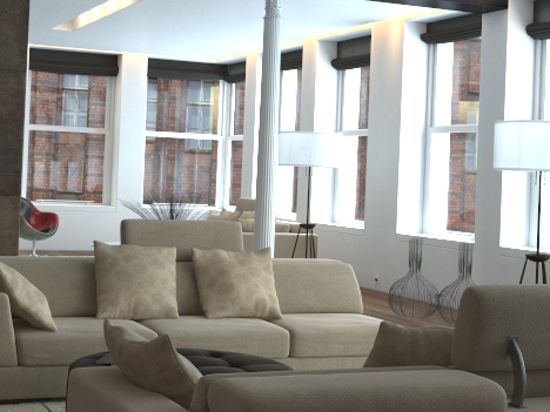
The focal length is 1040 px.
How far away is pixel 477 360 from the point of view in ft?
10.4

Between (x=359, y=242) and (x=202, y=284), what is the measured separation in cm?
605

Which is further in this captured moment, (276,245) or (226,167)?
(226,167)

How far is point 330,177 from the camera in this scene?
1338 cm

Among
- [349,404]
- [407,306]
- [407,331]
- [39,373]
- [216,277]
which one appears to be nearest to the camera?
[349,404]

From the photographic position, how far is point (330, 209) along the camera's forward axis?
44.0ft

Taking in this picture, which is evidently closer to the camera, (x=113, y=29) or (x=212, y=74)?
(x=113, y=29)

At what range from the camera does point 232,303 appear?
20.3ft

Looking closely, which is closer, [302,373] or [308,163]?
[302,373]

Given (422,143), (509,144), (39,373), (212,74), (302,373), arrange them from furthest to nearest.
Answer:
1. (212,74)
2. (422,143)
3. (509,144)
4. (39,373)
5. (302,373)

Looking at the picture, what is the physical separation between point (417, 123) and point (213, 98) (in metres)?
5.81

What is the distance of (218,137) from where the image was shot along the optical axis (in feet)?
54.7

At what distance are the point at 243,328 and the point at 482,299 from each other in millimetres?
2938

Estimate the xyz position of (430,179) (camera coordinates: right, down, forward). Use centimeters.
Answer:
(169, -30, 1145)

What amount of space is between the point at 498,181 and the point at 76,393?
712 centimetres

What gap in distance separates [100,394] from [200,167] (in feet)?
44.5

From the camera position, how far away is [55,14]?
38.7 feet

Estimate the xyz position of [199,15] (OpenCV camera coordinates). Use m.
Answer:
(-0.85, -2.13, 11.52)

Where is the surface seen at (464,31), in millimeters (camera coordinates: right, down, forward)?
(1946, -1801, 10732)

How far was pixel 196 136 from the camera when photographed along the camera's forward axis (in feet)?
54.2

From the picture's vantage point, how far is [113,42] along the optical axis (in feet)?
46.8

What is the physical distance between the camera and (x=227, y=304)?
617 cm

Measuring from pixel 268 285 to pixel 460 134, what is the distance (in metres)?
5.17
